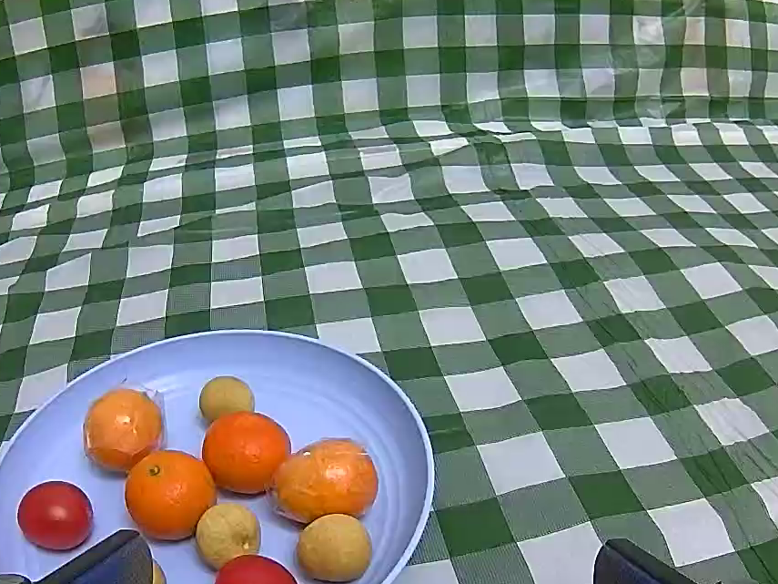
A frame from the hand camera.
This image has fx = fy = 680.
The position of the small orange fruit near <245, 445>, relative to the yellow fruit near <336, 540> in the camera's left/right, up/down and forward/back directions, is 4.1 cm to the left, 3.3 cm up and 3.5 cm forward.
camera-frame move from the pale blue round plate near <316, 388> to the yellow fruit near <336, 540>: 1.5 cm to the right, 5.6 cm down and 9.0 cm back
